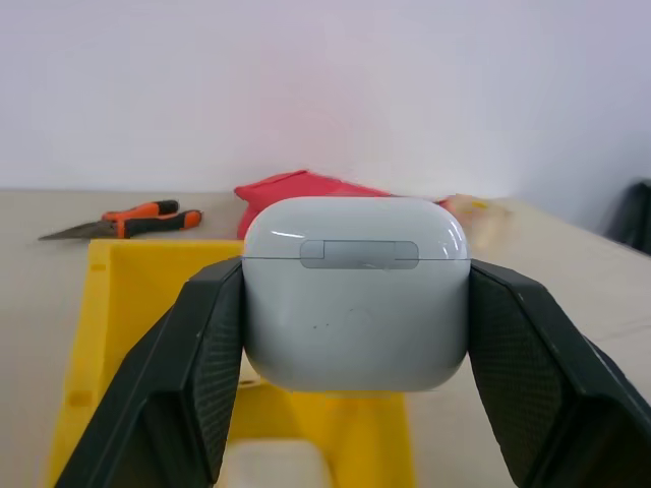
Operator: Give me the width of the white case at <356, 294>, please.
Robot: Probably around 4.9 centimeters.
